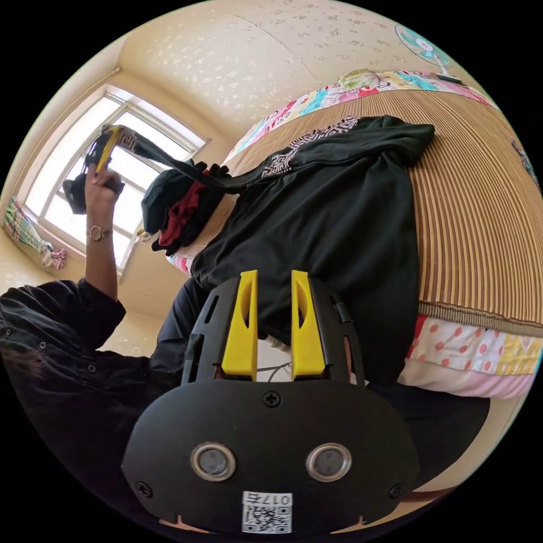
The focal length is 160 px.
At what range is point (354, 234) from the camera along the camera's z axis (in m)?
0.211

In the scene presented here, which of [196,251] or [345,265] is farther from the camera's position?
[196,251]

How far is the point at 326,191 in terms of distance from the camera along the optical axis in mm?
258

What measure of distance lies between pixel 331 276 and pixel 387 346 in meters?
0.120

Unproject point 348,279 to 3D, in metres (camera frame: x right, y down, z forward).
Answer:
(0.103, 0.001, 0.201)

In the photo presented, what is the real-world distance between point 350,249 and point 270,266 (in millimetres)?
145

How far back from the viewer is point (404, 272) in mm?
155

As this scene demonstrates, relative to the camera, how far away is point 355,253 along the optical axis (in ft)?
0.668

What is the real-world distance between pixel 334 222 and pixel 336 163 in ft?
0.523

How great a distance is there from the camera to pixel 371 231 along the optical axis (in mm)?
195

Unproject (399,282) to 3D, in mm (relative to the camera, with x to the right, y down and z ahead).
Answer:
(154, 4, 157)

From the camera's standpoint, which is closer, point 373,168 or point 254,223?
point 373,168

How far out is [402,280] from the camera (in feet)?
0.507

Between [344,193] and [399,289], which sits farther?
[344,193]

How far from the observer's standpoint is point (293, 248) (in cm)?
27.8

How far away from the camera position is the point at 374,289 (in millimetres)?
176

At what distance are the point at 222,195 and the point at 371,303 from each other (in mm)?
795

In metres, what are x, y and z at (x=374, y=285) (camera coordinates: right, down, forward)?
(0.129, 0.008, 0.178)

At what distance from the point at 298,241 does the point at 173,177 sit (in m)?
0.711

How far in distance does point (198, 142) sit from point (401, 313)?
256.3 centimetres

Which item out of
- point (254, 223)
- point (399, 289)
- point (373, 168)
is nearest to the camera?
point (399, 289)

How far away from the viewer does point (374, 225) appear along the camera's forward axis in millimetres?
195

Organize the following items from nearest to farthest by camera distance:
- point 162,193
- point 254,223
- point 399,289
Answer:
point 399,289, point 254,223, point 162,193
